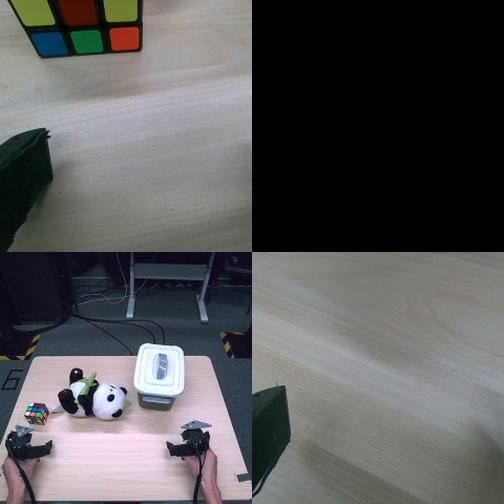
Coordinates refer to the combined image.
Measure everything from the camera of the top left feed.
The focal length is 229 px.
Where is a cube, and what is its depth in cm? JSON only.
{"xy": [79, 26], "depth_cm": 10.6}
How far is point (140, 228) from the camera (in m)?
0.089
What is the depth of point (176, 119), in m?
0.109
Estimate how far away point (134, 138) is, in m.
0.105
